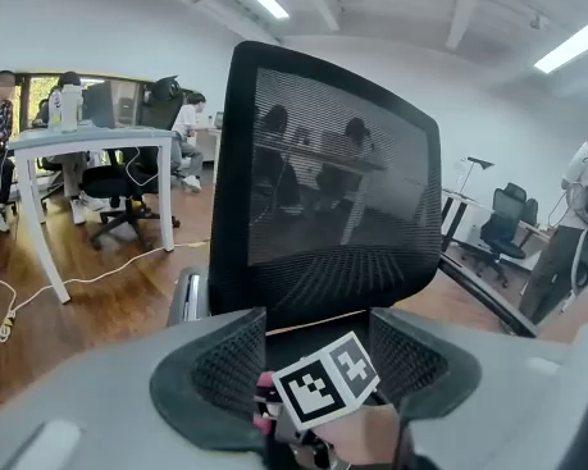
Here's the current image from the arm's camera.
Operator: Out of the spot at column 368, row 201 and the spot at column 452, row 150, which one is the farther away? Tell me briefly.
Robot: The spot at column 452, row 150.
Operator: How far does the camera sit from the spot at column 256, row 283 (centimeters)? Tell me briefly.
Robot: Around 25.9 centimeters.
Operator: I'd like to know which is nearer the camera: the spot at column 304, row 86 or the spot at column 478, row 90. Tell me briefly.
Robot: the spot at column 304, row 86
Operator: The spot at column 167, row 136 and the spot at column 384, row 63: which one is nearer to the camera? Tell me briefly.
Robot: I'd say the spot at column 167, row 136.
Operator: Compute the norm of the vector from the spot at column 304, row 86 to the spot at column 384, row 63. I need it in centimeters. Tell me briefly.
Robot: They're about 285.1 centimeters apart.
Operator: Tell me how far it is between the spot at column 478, row 90 and the spot at column 167, row 136. I need it in centimeters. Tell me briefly.
Robot: It comes to 327.0 centimeters.
